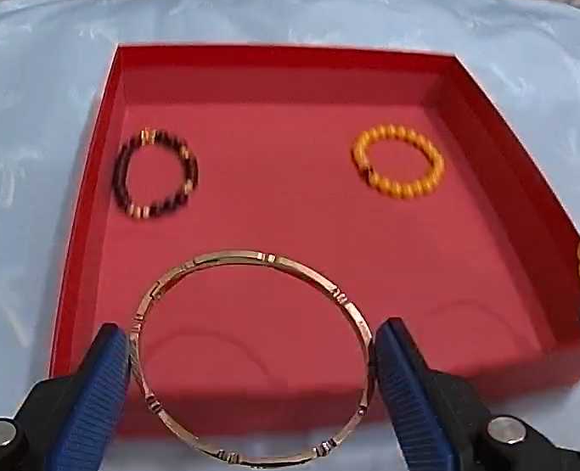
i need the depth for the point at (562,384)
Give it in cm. 22.3 centimeters.
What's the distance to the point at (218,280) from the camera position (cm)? 25.7 centimeters.
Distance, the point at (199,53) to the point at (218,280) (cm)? 15.7 centimeters.
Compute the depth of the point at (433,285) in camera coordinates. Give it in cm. 26.8 centimeters.
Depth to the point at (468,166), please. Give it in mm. 338 millimeters.
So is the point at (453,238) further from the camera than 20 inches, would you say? No.
